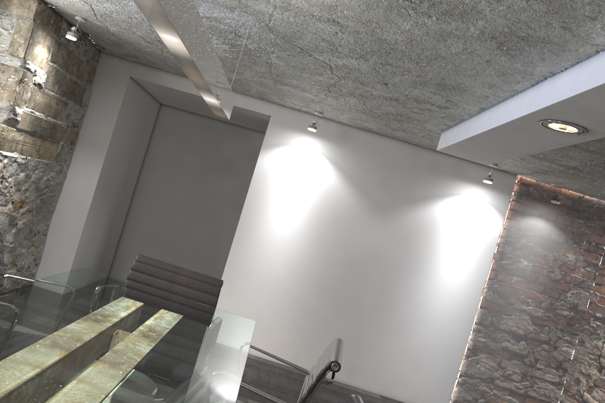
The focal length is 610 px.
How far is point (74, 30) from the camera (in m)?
4.216
